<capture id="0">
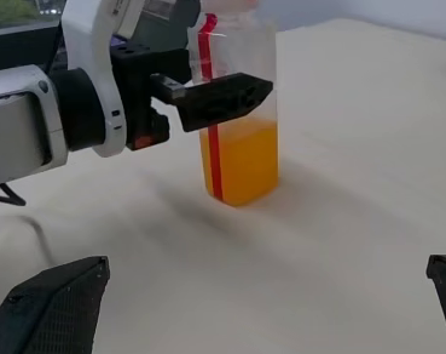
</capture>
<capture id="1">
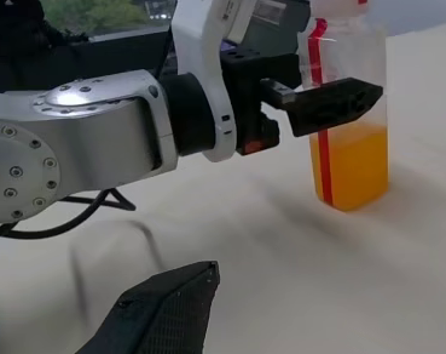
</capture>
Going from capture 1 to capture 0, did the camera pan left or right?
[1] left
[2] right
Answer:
2
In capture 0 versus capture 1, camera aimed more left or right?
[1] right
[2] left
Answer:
1
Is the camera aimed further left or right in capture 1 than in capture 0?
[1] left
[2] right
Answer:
1
